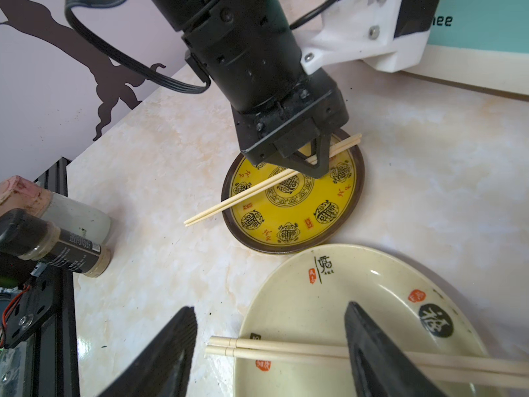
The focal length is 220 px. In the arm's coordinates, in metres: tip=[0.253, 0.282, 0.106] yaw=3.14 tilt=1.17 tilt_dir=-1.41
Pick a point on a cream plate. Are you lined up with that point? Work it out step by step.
Cream plate: pixel (337, 275)
Where the gripper would land if lowered vertically: (307, 340)
Error right in the image ≈ 0.025 m
Error up in the image ≈ 0.041 m
Image right, in the arm's axes = (cos(yaw), sin(yaw)) = (cos(3.14), sin(3.14)) = (-1.000, 0.002)
Image up, in the arm's axes = (-sin(yaw), cos(yaw)) = (-0.002, -1.000)
Move = error right * image right + error up * image up = 0.025 * (-1.000, 0.002) + 0.041 * (-0.002, -1.000) = (-0.025, -0.041) m
New position = tip + move = (0.253, 0.282) + (-0.025, -0.041) = (0.228, 0.241) m
Distance to move = sqrt((-0.025)^2 + (-0.041)^2) = 0.048 m
Lined up (within 0.02 m)? 0.048 >= 0.02, so no
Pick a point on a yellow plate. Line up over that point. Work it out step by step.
Yellow plate: pixel (289, 224)
Where the gripper would land if lowered vertically: (307, 340)
Error right in the image ≈ -0.011 m
Error up in the image ≈ 0.092 m
Image right, in the arm's axes = (cos(yaw), sin(yaw)) = (cos(3.14), sin(3.14)) = (-1.000, 0.002)
Image up, in the arm's axes = (-sin(yaw), cos(yaw)) = (-0.002, -1.000)
Move = error right * image right + error up * image up = -0.011 * (-1.000, 0.002) + 0.092 * (-0.002, -1.000) = (0.011, -0.092) m
New position = tip + move = (0.253, 0.282) + (0.011, -0.092) = (0.264, 0.190) m
Distance to move = sqrt(0.011^2 + (-0.092)^2) = 0.093 m
Lined up to begin with (within 0.02 m)? 0.093 >= 0.02, so no
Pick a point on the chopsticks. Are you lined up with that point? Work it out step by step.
Chopsticks: pixel (251, 194)
Where the gripper would land if lowered vertically: (307, 340)
Error right in the image ≈ -0.048 m
Error up in the image ≈ 0.126 m
Image right, in the arm's axes = (cos(yaw), sin(yaw)) = (cos(3.14), sin(3.14)) = (-1.000, 0.002)
Image up, in the arm's axes = (-sin(yaw), cos(yaw)) = (-0.002, -1.000)
Move = error right * image right + error up * image up = -0.048 * (-1.000, 0.002) + 0.126 * (-0.002, -1.000) = (0.048, -0.126) m
New position = tip + move = (0.253, 0.282) + (0.048, -0.126) = (0.301, 0.156) m
Distance to move = sqrt(0.048^2 + (-0.126)^2) = 0.135 m
Lined up (within 0.02 m)? 0.135 >= 0.02, so no
